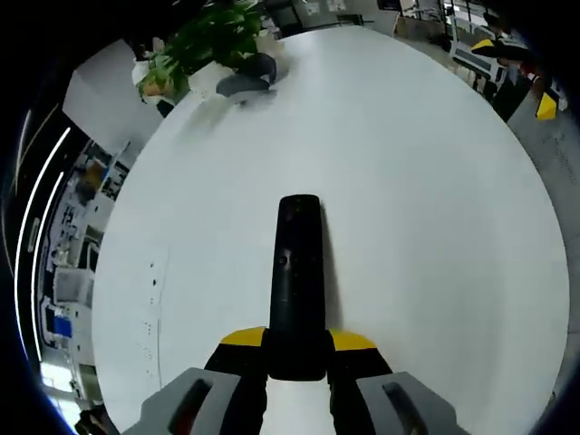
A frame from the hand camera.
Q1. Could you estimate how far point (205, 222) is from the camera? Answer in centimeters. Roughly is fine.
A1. Estimated at 23 centimeters.

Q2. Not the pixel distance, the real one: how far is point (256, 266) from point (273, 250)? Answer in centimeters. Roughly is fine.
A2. Estimated: 2 centimeters.

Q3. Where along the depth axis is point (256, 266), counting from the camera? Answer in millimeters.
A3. Its depth is about 181 millimeters.

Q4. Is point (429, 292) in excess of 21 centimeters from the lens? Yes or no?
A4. no

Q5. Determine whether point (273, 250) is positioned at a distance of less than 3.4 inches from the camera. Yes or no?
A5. no

